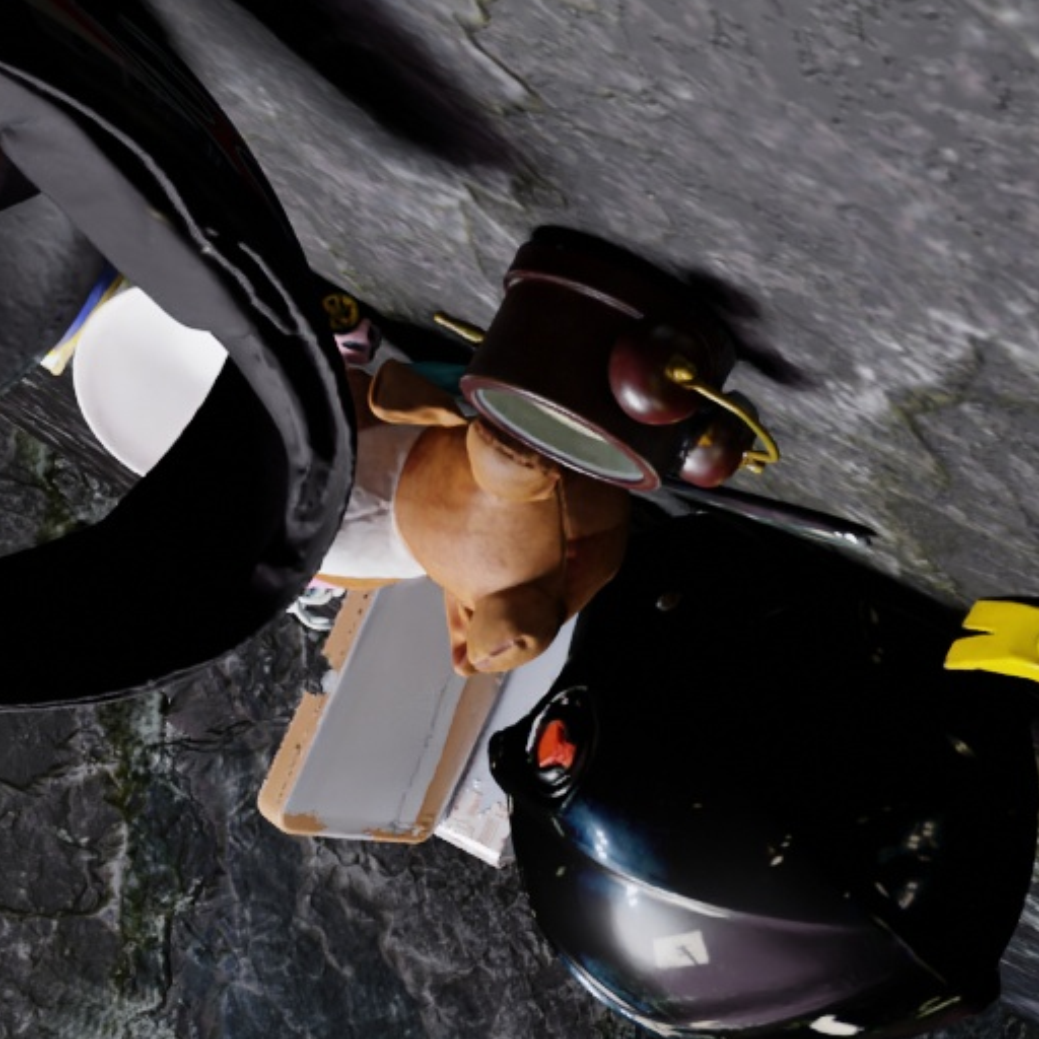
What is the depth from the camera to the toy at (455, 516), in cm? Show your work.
Edges: (348, 375), (628, 541)
Physical size across the line of sight ≈ 14.3 cm
Size in pixels = √((628 − 348)² + (541 − 375)²) = 326 px
Focal length ≈ 1860 px
Distance = focal length × physical size / size in pixels = 1860 × 14.3 / 326 = 81.6 cm
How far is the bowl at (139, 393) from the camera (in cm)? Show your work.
Edges: (206, 331), (120, 463)
Physical size across the line of sight ≈ 8.1 cm
Size in pixels = √((206 − 120)² + (463 − 331)²) = 158 px
Distance = focal length × physical size / size in pixels = 1860 × 8.1 / 158 = 95.4 cm
